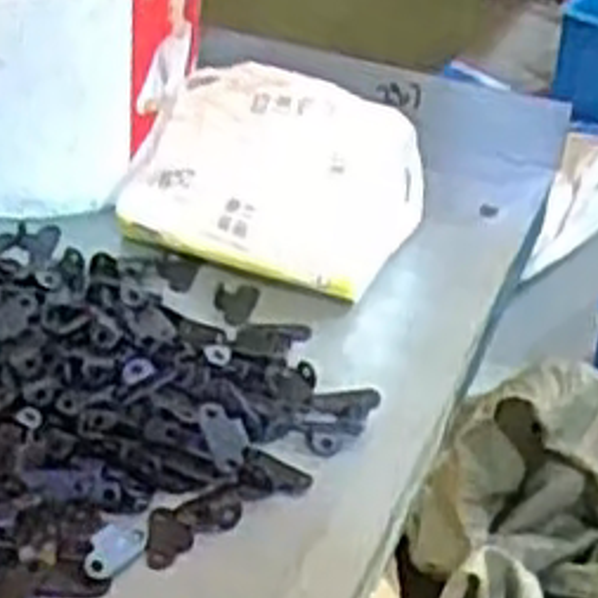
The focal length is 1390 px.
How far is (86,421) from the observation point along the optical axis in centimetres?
52.0

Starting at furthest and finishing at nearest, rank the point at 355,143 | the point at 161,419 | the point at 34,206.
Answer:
the point at 34,206 > the point at 355,143 > the point at 161,419

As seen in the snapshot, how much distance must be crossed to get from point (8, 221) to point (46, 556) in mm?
220

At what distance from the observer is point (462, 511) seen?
1479mm

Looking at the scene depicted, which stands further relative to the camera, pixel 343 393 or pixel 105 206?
pixel 105 206

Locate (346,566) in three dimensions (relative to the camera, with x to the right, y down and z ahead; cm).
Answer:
(1.7, 9.6, 49.1)

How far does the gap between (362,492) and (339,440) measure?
2.8 cm

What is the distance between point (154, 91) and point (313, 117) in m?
0.09

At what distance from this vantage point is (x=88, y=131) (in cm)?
64.3

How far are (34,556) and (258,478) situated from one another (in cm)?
8.9

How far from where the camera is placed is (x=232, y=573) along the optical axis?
0.48 m

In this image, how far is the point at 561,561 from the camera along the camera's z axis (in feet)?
4.77

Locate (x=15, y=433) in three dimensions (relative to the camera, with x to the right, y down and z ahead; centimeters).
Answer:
(-10.4, 5.0, 51.0)

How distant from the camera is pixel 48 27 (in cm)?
59.7

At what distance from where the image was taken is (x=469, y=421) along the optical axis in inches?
57.26

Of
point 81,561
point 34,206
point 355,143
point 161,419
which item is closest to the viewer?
point 81,561

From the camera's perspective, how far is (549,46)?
9.372 ft

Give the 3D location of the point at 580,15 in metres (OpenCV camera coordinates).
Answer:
(0.465, -0.467, 2.307)

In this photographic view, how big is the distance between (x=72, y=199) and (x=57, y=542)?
222 mm

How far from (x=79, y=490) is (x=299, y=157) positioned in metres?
0.18

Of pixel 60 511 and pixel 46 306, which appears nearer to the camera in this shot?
pixel 60 511

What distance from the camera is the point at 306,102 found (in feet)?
1.99

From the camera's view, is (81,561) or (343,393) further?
(343,393)
